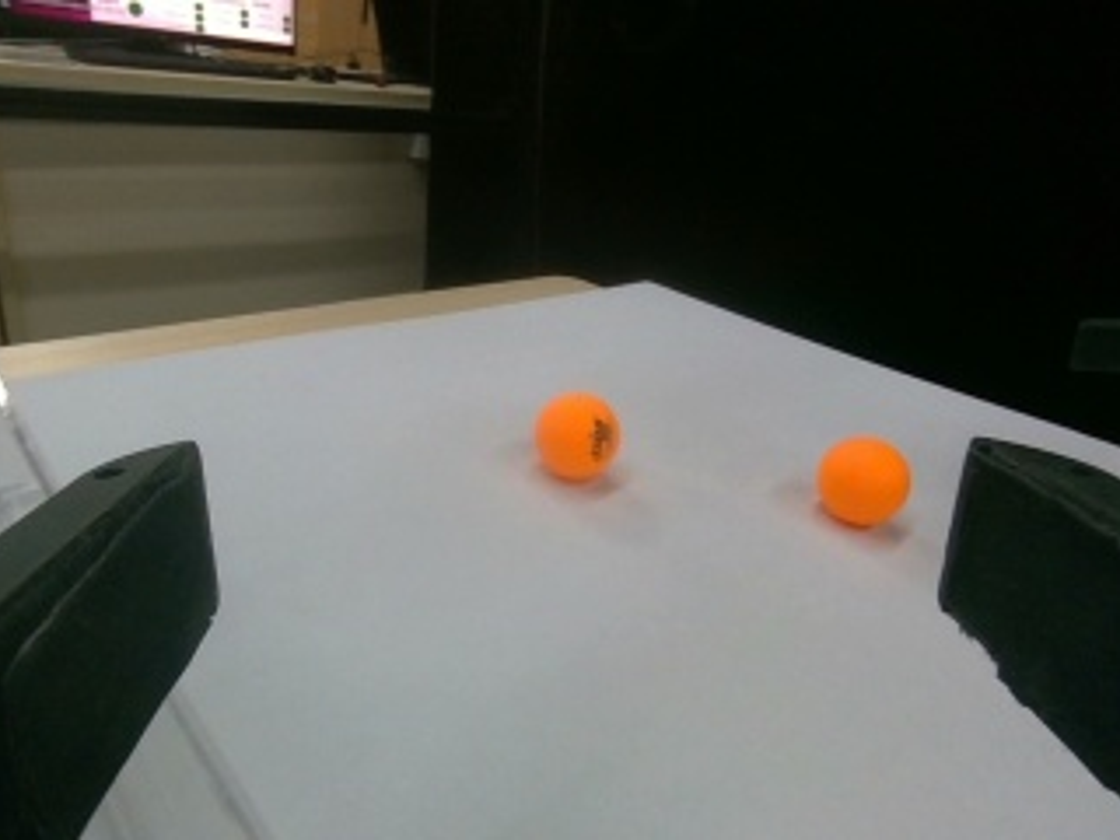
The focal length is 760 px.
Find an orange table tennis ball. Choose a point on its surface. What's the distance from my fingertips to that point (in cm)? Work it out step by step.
Where the fingertips would meet: pixel (565, 470), depth ≈ 11.4 cm
Orange table tennis ball: pixel (575, 421), depth ≈ 34.2 cm
Ahead = object depth − fingertip depth = 34.2 − 11.4 = 22.8 cm
Right of the fingertips ≈ 2.4 cm
Down from the fingertips ≈ -0.7 cm
Distance = √(ahead² + right² + down²) = √(22.8² + 2.4² + (-0.7)²) = 22.9 cm
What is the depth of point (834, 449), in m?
0.35
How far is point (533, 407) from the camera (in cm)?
42.8
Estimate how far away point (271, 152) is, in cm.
157.7
